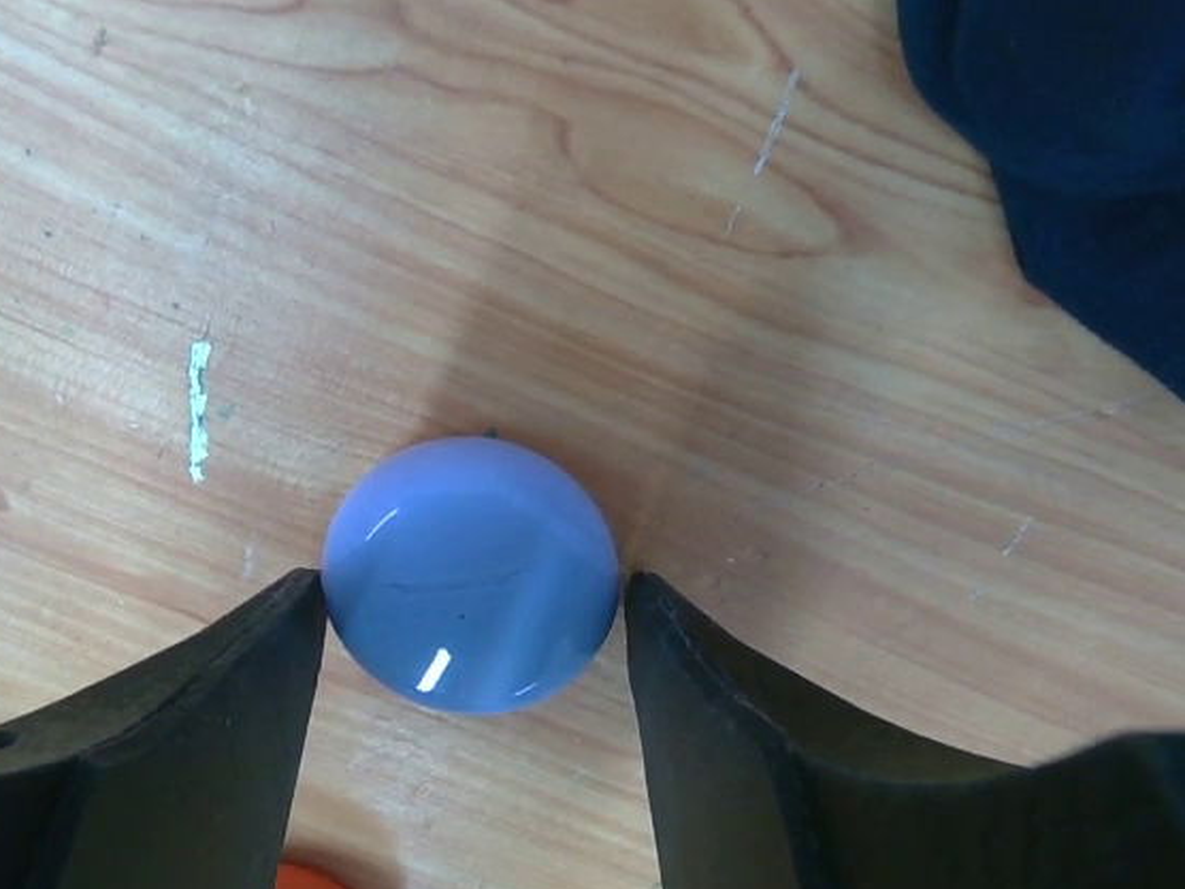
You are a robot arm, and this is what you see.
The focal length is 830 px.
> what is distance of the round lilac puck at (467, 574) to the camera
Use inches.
approx. 5.0 inches
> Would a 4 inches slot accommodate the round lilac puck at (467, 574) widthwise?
yes
